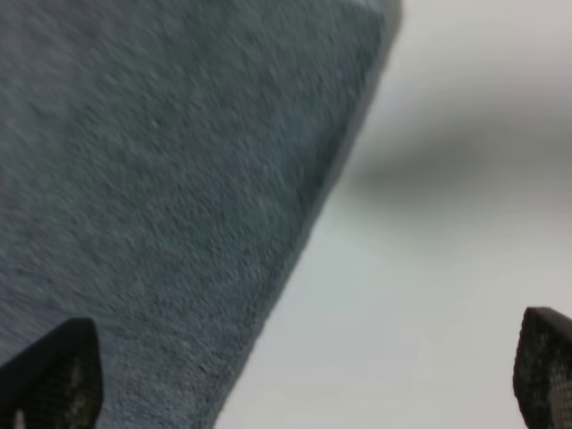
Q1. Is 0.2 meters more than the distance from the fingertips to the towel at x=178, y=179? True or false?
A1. True

